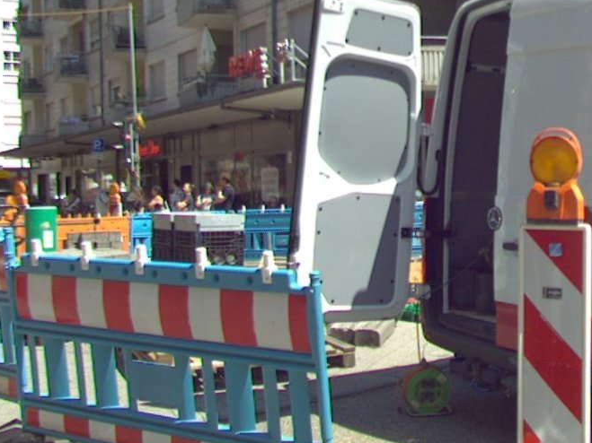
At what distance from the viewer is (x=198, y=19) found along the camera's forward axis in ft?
88.5

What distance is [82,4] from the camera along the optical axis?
131ft

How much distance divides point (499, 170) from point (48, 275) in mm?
2685

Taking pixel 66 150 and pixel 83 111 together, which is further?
pixel 66 150

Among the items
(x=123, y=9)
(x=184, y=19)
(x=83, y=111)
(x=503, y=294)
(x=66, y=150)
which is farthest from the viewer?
(x=66, y=150)

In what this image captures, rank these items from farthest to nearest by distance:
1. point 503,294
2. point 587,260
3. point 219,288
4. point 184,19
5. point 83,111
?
1. point 83,111
2. point 184,19
3. point 219,288
4. point 503,294
5. point 587,260

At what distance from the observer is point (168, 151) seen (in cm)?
3273

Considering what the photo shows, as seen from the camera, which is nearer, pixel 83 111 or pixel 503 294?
pixel 503 294

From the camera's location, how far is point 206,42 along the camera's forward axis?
2842 centimetres

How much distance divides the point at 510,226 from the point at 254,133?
21224 mm

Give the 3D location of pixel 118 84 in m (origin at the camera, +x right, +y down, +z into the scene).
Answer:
(-6.95, -5.35, 37.25)

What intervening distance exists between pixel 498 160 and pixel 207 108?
20054 mm

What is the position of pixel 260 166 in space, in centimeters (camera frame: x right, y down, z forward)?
(-95, -155, 2604)

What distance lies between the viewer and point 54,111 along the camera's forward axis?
47.0 meters

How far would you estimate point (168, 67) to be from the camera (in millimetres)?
31897

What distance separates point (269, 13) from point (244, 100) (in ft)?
9.99

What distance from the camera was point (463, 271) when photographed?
532 centimetres

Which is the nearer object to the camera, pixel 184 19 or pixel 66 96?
pixel 184 19

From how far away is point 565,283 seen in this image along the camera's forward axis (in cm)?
439

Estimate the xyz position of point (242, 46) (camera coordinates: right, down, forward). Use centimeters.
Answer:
(-144, -486, 2583)

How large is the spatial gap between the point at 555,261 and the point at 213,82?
69.2ft

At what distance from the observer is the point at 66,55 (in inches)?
1740

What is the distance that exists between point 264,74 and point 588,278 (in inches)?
702
